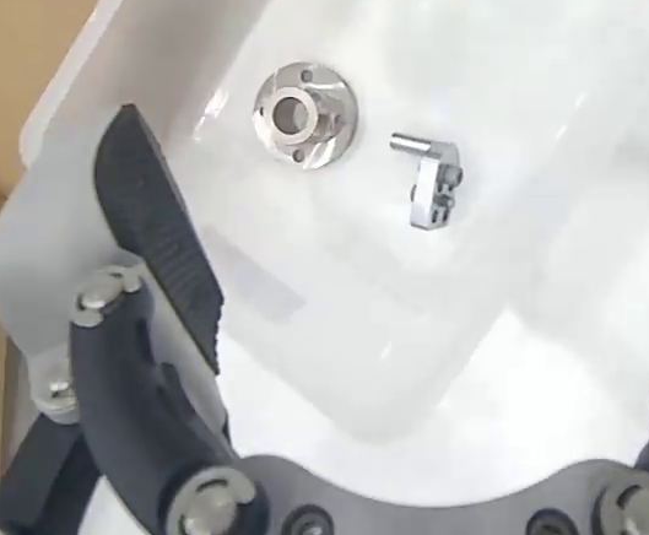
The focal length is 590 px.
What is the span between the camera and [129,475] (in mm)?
80

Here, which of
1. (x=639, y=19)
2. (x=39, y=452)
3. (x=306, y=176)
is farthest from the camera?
(x=306, y=176)

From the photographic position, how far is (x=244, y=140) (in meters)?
0.322

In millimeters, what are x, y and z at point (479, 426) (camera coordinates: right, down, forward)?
(87, 88, 346)

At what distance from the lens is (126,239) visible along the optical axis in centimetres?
9.8

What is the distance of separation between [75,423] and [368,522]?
0.049 metres

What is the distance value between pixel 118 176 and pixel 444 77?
8.42 inches

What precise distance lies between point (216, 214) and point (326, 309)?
0.081 meters

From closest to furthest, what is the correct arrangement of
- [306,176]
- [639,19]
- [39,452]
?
[39,452]
[639,19]
[306,176]

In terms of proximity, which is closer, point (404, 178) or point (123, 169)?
point (123, 169)

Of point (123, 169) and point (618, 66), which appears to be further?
point (618, 66)

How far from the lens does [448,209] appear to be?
0.965 ft

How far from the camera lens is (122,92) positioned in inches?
11.19

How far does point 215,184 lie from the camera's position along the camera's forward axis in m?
0.335

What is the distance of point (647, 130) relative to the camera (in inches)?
10.36

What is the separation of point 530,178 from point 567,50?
0.066 metres

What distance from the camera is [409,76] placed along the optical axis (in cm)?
28.6

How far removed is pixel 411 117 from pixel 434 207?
4.8cm

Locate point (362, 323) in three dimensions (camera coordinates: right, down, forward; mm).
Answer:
(21, 29, 332)

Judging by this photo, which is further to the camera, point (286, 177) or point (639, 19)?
point (286, 177)

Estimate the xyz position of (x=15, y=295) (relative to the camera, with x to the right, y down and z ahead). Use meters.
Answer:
(-0.046, 0.004, 0.096)

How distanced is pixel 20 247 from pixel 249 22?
245mm

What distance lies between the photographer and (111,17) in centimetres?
25.3
